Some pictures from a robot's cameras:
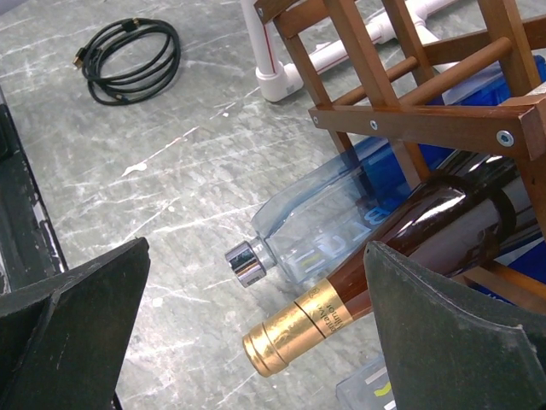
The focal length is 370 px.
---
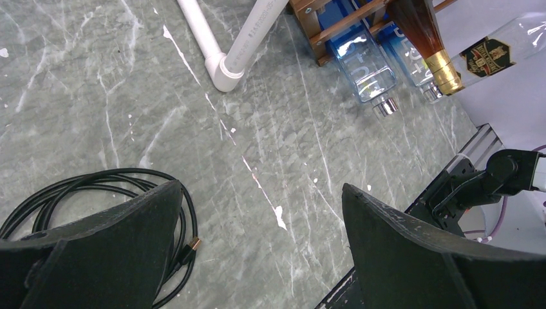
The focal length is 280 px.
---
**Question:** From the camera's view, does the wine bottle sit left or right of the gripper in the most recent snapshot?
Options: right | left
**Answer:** right

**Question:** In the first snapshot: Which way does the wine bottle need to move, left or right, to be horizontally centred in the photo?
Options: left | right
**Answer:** left

